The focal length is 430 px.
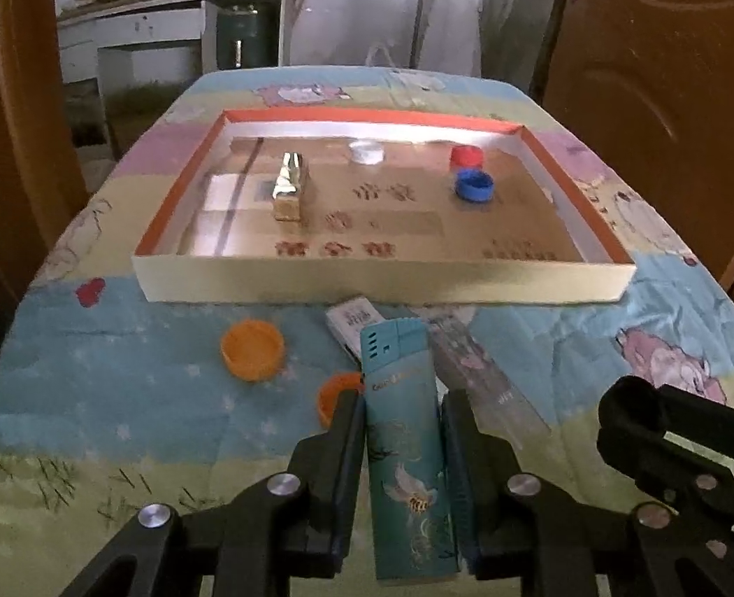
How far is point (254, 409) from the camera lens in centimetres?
18.6

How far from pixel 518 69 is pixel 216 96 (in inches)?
51.23

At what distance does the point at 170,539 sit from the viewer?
0.06 meters

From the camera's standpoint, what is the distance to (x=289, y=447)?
0.17 metres

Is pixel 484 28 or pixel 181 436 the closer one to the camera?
pixel 181 436

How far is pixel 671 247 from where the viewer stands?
1.036ft

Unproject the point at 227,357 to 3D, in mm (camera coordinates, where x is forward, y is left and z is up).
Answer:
(194, 66, -28)

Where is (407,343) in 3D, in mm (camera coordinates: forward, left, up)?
(132, -12, -14)

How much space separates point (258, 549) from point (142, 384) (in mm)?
155

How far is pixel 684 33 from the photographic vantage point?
500 millimetres

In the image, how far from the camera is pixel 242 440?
0.17m

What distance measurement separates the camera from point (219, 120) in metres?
0.35

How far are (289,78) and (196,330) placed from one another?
19.62 inches

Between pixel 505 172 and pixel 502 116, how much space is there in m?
0.20

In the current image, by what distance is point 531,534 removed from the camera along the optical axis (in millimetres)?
67

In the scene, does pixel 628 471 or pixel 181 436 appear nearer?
pixel 628 471

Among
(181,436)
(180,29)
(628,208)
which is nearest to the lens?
(181,436)

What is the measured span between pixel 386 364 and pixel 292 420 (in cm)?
7.7

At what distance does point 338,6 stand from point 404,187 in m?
1.94

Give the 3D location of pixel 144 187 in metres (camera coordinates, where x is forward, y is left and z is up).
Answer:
(0.318, 0.189, 0.091)

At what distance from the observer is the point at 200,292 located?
8.88 inches

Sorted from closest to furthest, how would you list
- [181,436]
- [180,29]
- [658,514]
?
[658,514] → [181,436] → [180,29]
